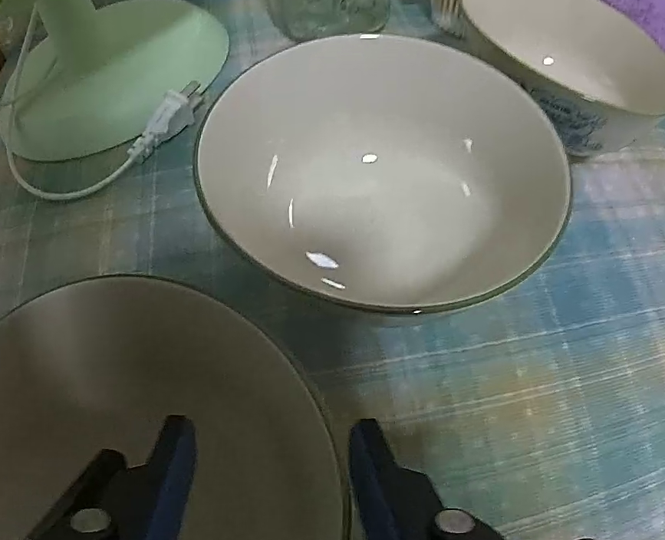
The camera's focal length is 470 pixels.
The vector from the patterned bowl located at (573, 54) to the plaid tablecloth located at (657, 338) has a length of 167 millimetres.
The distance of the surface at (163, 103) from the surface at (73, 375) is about 167 millimetres.
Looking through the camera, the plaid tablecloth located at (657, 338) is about 188 millimetres away.
